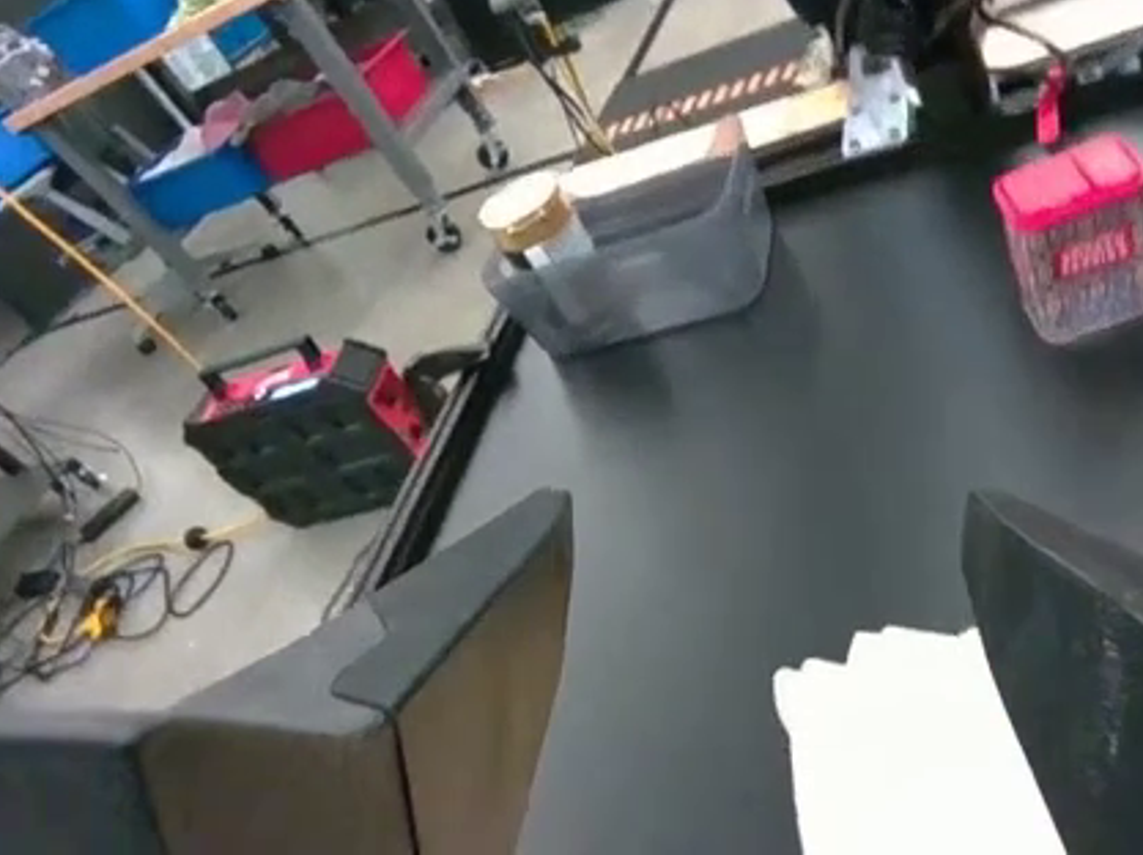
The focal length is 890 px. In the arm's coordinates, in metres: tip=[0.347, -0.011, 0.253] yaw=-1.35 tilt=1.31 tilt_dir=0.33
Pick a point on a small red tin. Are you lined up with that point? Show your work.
Small red tin: pixel (1075, 198)
Spot straight below the gripper: below the image
Offset right in the image: about 0.118 m
Offset up in the image: about 0.309 m
Image right, in the arm's axes = (cos(yaw), sin(yaw)) = (cos(-1.35), sin(-1.35)) = (0.219, -0.976)
Image up, in the arm's axes = (-sin(yaw), cos(yaw)) = (0.976, 0.219)
Move = offset right * image right + offset up * image up = 0.118 * (0.219, -0.976) + 0.309 * (0.976, 0.219) = (0.327, -0.047) m
Target = tip + move = (0.347, -0.011) + (0.327, -0.047) = (0.674, -0.058) m
Distance to move = sqrt(0.327^2 + (-0.047)^2) = 0.330 m
Lined up (within 0.02 m)? 0.330 >= 0.02, so no
